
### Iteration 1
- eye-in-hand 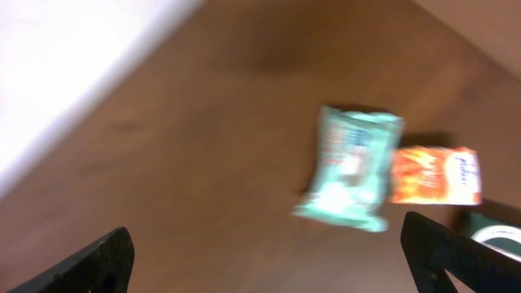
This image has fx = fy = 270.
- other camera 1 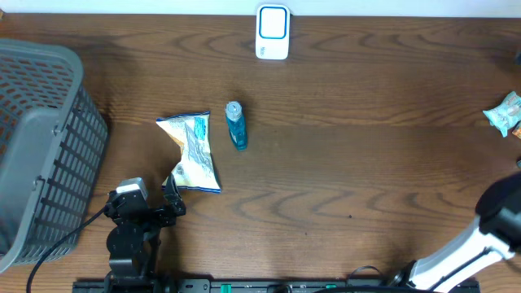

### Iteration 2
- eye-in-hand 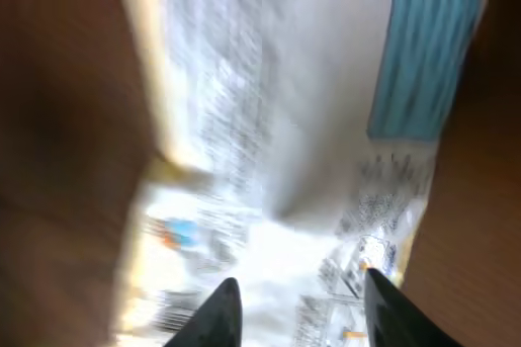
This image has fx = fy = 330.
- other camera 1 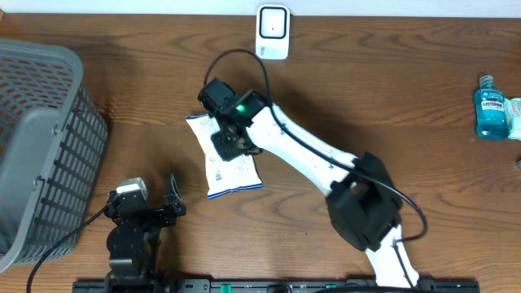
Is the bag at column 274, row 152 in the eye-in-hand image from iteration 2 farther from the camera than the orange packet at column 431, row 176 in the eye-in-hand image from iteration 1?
no

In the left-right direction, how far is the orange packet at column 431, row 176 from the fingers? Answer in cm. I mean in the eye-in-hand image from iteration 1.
right by 18.1 cm

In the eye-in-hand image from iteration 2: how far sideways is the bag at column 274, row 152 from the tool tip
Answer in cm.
left by 0.8 cm

